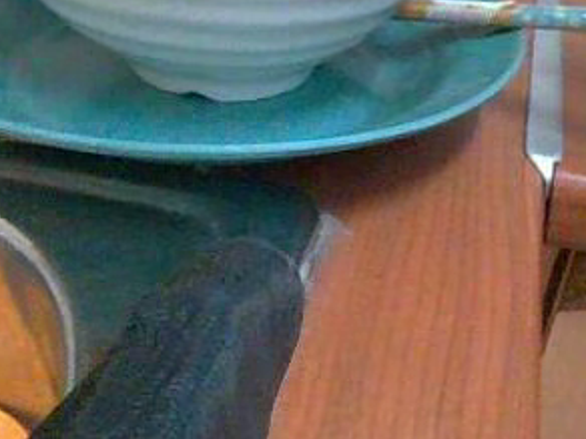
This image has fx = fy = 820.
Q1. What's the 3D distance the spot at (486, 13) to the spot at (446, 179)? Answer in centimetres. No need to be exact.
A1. 8 cm

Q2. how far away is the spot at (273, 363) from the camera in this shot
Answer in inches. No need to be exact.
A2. 4 in

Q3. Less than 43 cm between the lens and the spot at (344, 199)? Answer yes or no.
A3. Yes

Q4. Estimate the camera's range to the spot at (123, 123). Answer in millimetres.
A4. 284 mm

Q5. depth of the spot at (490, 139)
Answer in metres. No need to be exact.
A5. 0.31 m

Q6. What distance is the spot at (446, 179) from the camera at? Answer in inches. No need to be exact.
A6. 11 in

